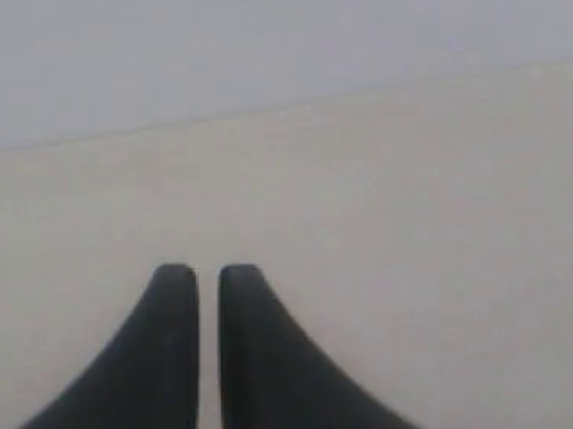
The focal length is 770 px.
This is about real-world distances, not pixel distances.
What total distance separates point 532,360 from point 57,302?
10.68 inches

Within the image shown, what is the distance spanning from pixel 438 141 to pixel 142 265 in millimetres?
252

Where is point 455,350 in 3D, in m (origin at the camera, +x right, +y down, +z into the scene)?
(0.085, 0.068, 0.416)

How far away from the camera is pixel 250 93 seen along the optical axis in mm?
681

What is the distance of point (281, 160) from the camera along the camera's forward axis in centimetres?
60.8

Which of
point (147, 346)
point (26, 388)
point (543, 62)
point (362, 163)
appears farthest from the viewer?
point (543, 62)

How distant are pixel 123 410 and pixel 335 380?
0.03 m

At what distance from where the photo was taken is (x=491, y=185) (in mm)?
548

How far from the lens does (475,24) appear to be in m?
0.68

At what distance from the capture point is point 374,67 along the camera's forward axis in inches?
27.08

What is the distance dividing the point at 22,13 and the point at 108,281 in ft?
0.82

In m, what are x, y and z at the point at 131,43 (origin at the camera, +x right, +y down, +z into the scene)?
(-0.129, -0.143, 0.633)

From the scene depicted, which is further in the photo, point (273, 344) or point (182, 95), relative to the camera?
point (182, 95)

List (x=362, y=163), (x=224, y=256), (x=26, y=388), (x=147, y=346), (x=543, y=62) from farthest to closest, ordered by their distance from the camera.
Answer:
(x=543, y=62), (x=362, y=163), (x=224, y=256), (x=26, y=388), (x=147, y=346)

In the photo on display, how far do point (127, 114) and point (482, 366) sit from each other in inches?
15.40

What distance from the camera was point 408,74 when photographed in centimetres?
69.9

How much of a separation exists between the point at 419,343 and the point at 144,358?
0.34 metres

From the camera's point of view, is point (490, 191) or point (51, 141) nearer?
point (490, 191)

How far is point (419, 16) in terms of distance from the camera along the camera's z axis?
667 millimetres

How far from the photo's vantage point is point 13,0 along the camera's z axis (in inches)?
23.30

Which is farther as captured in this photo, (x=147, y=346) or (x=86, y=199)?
(x=86, y=199)

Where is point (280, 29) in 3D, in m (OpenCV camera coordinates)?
(-0.005, -0.157, 0.650)

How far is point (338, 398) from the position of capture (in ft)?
0.30
